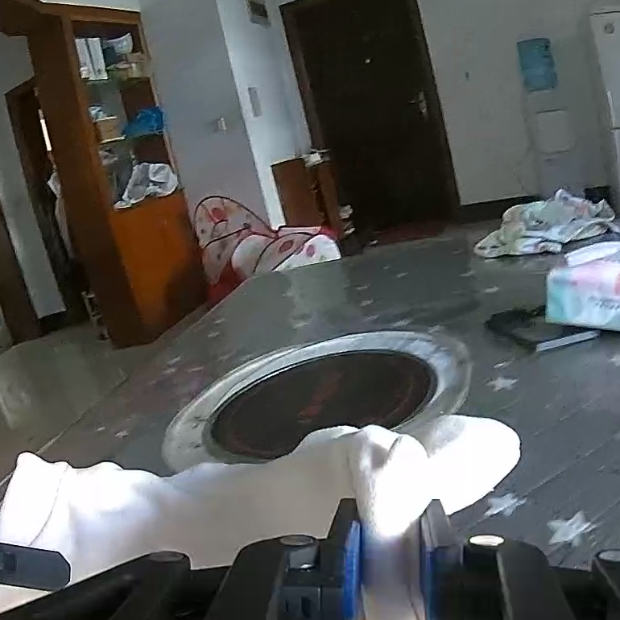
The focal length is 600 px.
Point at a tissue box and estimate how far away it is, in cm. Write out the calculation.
Position in the image: (618, 289)
Opposite edges: (606, 330), (616, 242)
Span in the image = sqrt((616 - 606)**2 + (330 - 242)**2) = 89 px
Physical span ~ 8.7 cm
Depth = focal length * physical span / span in the image = 600 * 8.7 / 89 = 58.7 cm
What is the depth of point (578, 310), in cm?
57.5
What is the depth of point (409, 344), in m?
0.687
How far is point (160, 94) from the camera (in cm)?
364.2
